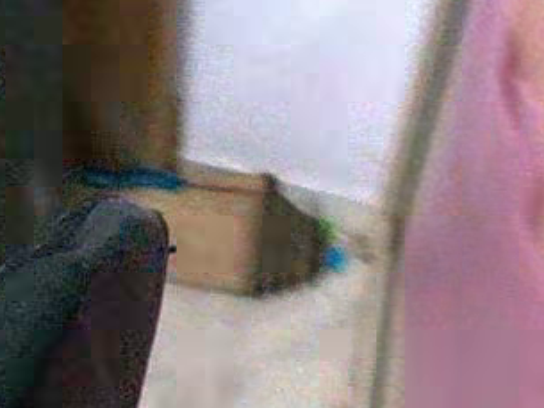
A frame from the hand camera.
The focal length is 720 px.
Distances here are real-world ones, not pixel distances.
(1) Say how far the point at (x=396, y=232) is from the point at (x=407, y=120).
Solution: 0.184 m
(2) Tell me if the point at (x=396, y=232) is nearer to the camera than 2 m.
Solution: yes
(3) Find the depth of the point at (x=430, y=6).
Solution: 0.972 m
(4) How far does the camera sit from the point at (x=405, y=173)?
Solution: 1.087 m
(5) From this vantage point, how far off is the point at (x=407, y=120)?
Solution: 1.066 m
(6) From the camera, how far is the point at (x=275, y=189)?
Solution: 1.173 m
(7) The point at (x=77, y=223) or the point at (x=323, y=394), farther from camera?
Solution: the point at (x=323, y=394)
